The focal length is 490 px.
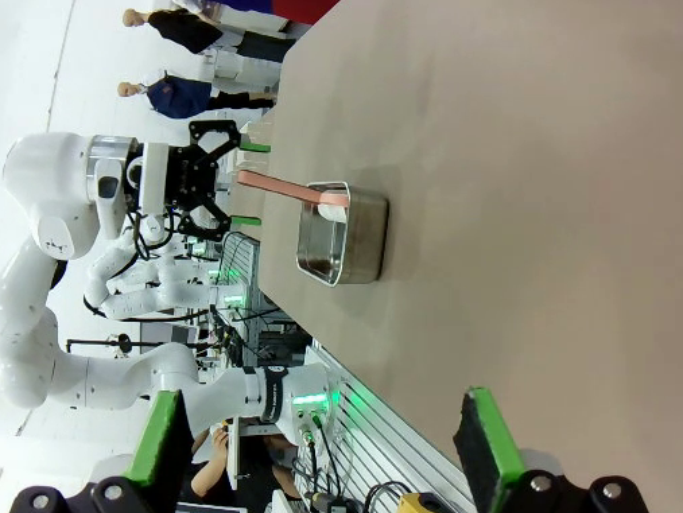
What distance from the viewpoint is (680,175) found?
0.238m

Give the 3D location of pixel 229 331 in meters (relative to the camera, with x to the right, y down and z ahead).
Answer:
(-0.541, 0.363, 2.305)

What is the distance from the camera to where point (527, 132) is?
369 mm

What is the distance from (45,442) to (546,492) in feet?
15.664

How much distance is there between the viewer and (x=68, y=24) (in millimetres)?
3121

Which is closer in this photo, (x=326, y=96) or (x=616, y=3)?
(x=616, y=3)

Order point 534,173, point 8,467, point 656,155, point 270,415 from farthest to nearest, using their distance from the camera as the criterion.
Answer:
point 8,467
point 270,415
point 534,173
point 656,155

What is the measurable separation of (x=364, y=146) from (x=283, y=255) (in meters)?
0.406

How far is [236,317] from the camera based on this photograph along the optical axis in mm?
2171

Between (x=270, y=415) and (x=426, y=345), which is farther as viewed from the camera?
(x=270, y=415)

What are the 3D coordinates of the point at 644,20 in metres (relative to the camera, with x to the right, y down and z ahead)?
(0.202, -0.159, 0.255)

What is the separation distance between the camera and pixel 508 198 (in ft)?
1.272

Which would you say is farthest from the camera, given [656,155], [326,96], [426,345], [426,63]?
[326,96]

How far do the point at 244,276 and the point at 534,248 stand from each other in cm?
207.5

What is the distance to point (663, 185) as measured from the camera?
9.85 inches

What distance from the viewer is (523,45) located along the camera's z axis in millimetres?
374

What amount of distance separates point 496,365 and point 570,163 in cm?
17.1

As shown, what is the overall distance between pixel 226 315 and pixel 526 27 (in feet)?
6.719

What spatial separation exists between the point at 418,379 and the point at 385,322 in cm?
9.5

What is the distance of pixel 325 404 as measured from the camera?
1.038 metres

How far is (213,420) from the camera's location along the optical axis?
974 mm

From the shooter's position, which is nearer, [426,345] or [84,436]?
[426,345]

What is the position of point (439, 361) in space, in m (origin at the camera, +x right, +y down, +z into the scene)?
(0.095, 0.101, 0.458)
